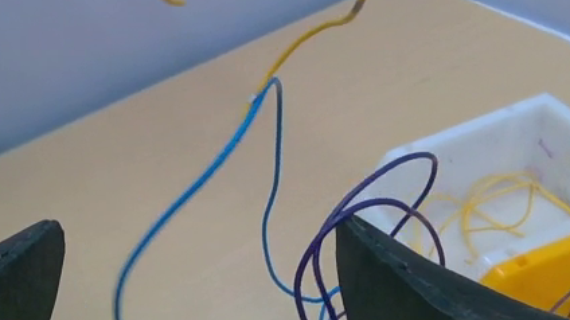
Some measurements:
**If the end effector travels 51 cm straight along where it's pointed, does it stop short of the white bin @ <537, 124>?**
no

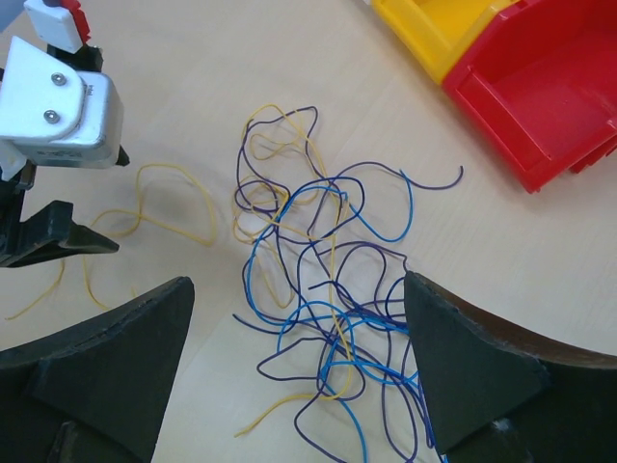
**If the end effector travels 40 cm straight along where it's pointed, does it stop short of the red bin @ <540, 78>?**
no

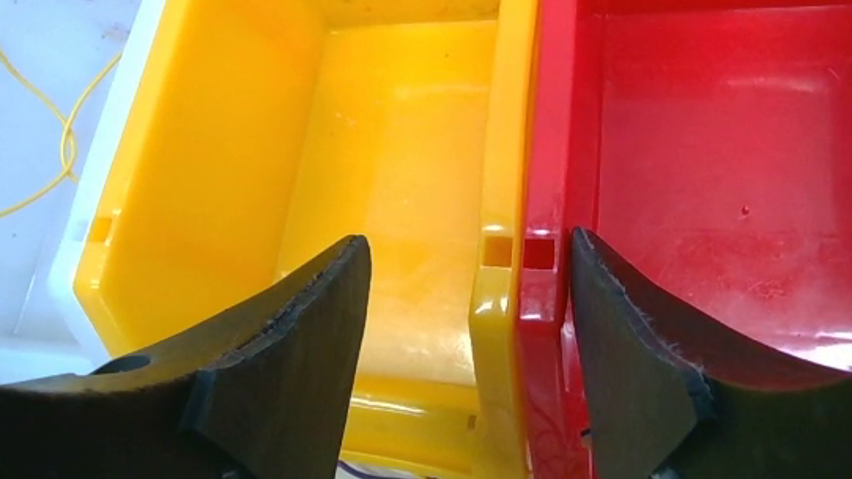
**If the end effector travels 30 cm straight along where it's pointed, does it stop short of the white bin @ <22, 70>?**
no

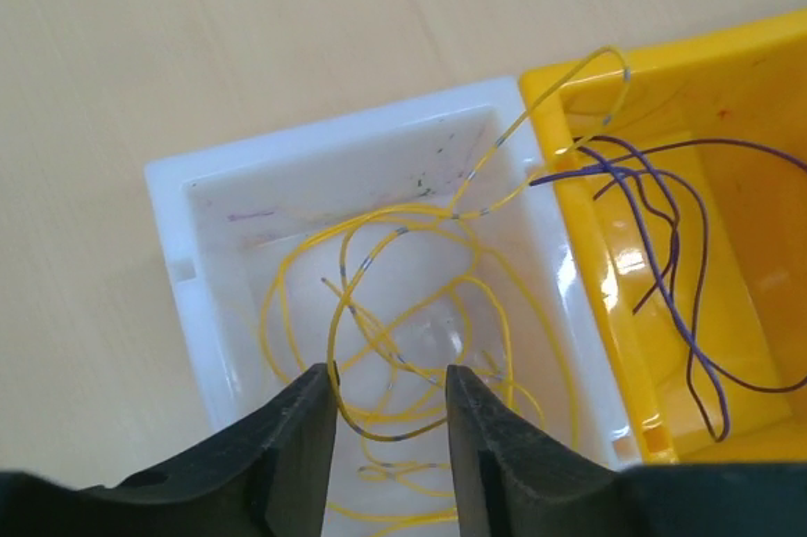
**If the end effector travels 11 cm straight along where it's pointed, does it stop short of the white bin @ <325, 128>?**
no

